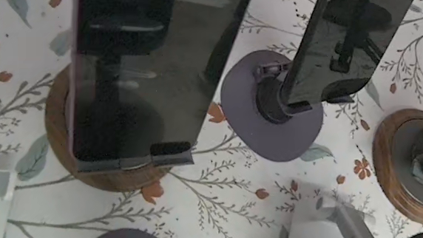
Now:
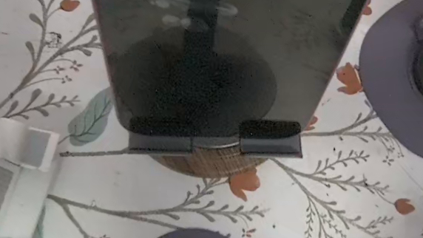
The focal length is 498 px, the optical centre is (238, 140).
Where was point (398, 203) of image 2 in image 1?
[257, 192]
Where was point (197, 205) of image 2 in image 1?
[120, 212]
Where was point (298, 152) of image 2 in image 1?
[191, 161]
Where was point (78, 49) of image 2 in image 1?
[15, 109]
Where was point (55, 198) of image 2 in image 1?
[13, 221]
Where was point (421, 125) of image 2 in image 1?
[266, 138]
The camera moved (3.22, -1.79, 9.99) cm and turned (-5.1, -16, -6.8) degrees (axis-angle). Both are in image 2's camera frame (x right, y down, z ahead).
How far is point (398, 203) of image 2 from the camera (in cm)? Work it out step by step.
In image 1: (257, 192)
Lens distortion: small
Corrected for the turn = (257, 192) rotated by (5.1, 16, 6.8) degrees = (397, 159)
Shift in y = 159 − 203 = -44 px
Pixels from centre = 159 − 140 = 19 px
Depth = (focal length × move down − pixels from centre × move ahead) / shift = (498 × (-1.79) − 19 × 9.99) / (-44) = (-891.42 − 189.81) / (-44) = -1081.23 / (-44) = 24.6 cm
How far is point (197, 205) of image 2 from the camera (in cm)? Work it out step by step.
In image 1: (120, 212)
Lens distortion: small, but non-square pixels can throw off triangulation
Depth by eye ≈ 23.0 cm
